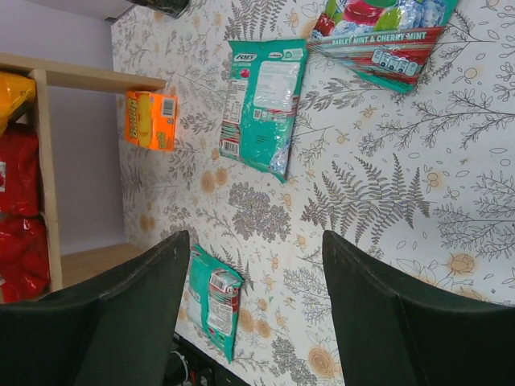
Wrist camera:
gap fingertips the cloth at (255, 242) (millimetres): 336
